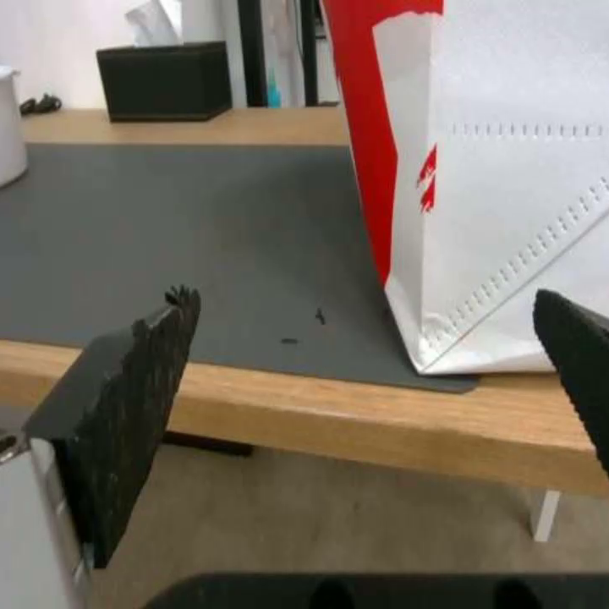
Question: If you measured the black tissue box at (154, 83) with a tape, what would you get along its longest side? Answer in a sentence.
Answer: The true length of the black tissue box at (154, 83), not its pixel size, is 227 mm.

